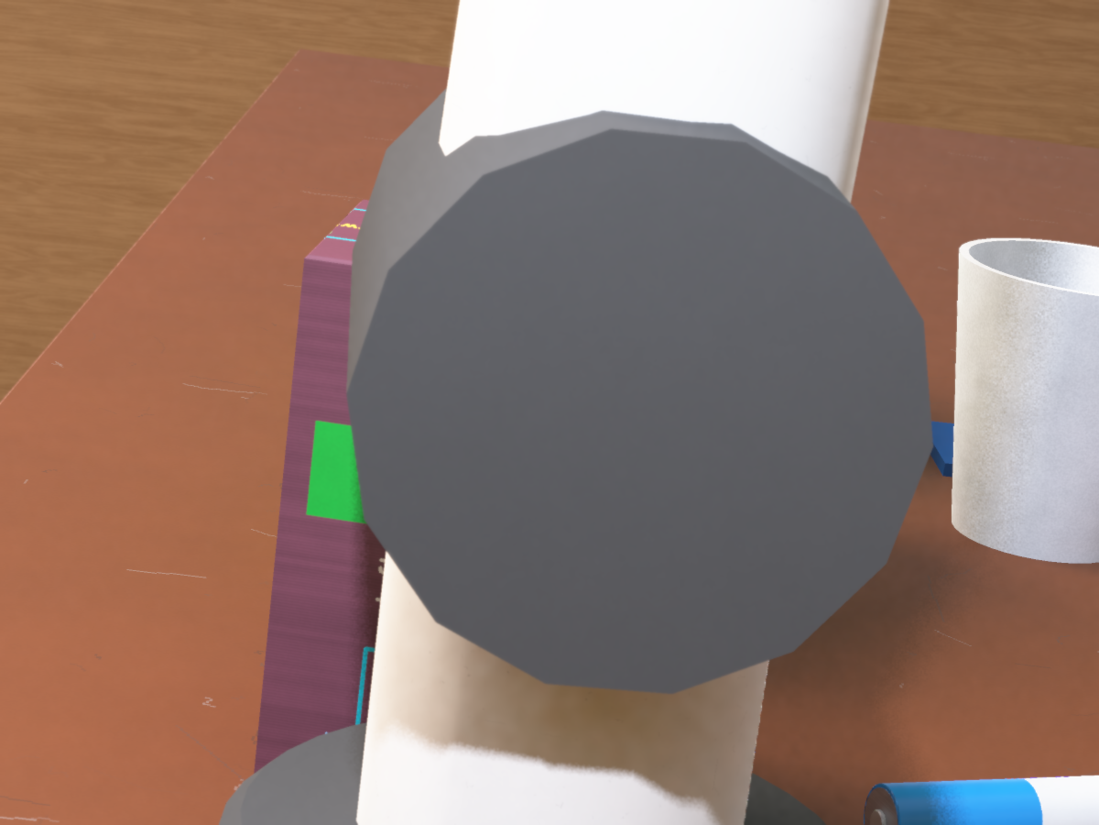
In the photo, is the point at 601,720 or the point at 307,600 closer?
the point at 601,720

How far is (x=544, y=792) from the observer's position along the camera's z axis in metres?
0.476

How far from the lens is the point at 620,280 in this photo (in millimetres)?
433

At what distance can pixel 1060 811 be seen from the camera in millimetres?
615

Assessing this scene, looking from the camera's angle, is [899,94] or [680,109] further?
[899,94]

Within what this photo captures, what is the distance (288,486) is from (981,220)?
87.5cm

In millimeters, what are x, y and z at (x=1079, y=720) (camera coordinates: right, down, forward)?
(143, 83, 712)

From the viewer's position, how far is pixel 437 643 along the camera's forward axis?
48.0cm

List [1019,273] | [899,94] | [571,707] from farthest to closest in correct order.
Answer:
[899,94] > [1019,273] > [571,707]

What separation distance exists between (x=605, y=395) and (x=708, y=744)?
8.0cm

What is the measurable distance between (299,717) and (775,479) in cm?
19.2

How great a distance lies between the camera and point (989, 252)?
0.872 m

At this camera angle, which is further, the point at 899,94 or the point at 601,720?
the point at 899,94

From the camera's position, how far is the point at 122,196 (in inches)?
136.09

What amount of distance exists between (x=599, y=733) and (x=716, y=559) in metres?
0.046

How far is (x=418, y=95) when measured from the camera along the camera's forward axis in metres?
1.572

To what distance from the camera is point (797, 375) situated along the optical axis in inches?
17.31

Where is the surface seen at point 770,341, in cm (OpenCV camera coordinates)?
(3.7, -1.2, 43.8)

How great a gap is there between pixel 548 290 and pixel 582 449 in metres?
0.028

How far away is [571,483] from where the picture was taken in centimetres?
44.3

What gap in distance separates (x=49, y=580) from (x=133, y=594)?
0.077 feet

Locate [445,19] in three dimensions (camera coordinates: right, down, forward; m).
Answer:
(-0.136, -0.513, 3.438)

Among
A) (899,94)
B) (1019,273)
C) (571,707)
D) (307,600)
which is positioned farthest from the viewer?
(899,94)
